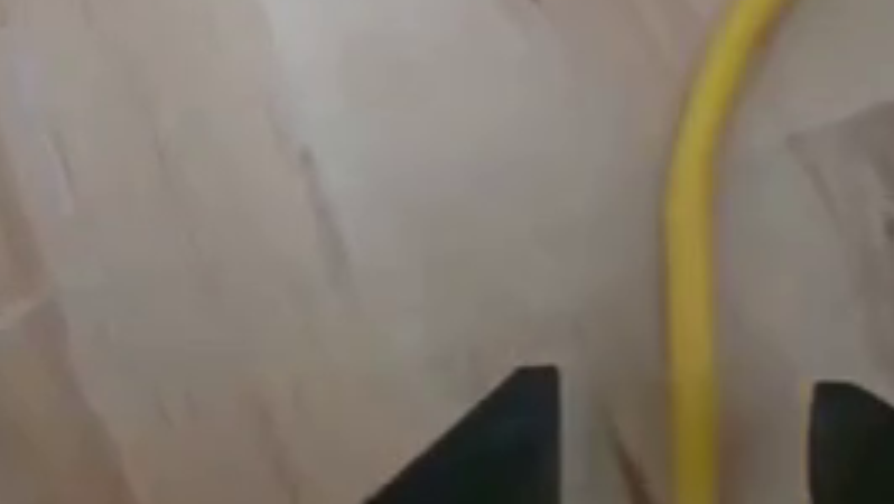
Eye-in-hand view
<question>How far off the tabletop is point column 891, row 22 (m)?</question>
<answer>Its height is 0.000 m.</answer>
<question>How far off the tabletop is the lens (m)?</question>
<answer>The camera is at 0.116 m.</answer>
